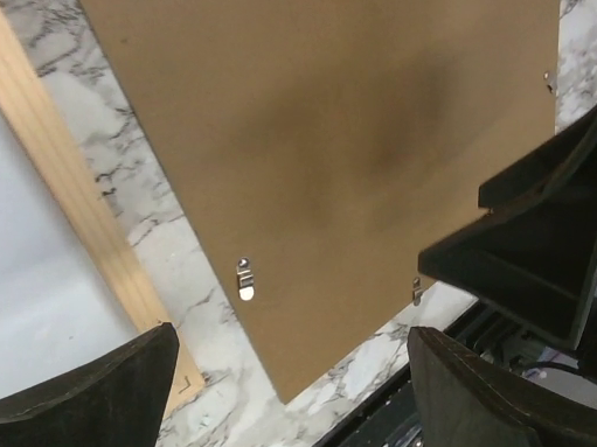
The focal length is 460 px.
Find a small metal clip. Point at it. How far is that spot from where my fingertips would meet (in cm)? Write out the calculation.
Where the fingertips would meet: at (295, 338), depth ≈ 14.9 cm
Small metal clip: at (245, 280), depth ≈ 24.5 cm
Ahead = object depth − fingertip depth = 24.5 − 14.9 = 9.6 cm
Right of the fingertips ≈ -3.1 cm
Down from the fingertips ≈ -1.9 cm
Straight-line distance = √(ahead² + right² + down²) = √(9.6² + (-3.1)² + (-1.9)²) = 10.3 cm
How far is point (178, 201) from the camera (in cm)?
20.8
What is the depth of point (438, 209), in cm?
32.2
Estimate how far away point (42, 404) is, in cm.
8.3
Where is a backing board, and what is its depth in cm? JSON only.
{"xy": [326, 130], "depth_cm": 24.2}
